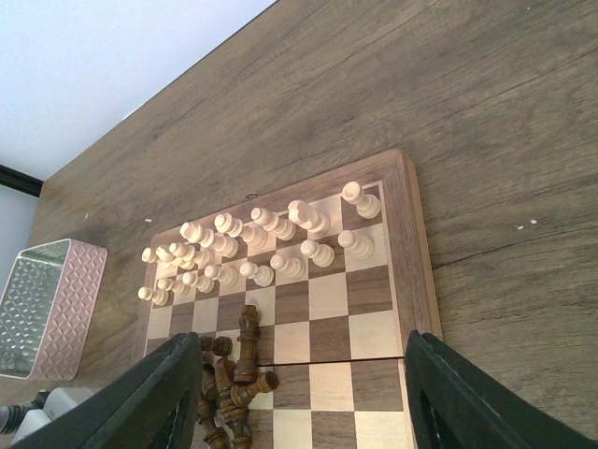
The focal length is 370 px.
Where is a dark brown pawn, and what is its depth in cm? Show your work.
Position in the image: (241, 393)
Opposite edges: (231, 399), (276, 377)
Size in pixels = sqrt((276 - 231)**2 + (399 - 377)**2) = 50 px
Real size ~ 3.4 cm
Depth = focal length * real size / size in pixels = 370 * 3.4 / 50 = 25.2 cm
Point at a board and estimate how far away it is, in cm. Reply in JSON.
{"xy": [349, 313], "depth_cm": 24.1}
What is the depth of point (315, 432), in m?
0.227
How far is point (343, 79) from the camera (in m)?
0.356
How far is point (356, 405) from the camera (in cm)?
21.8
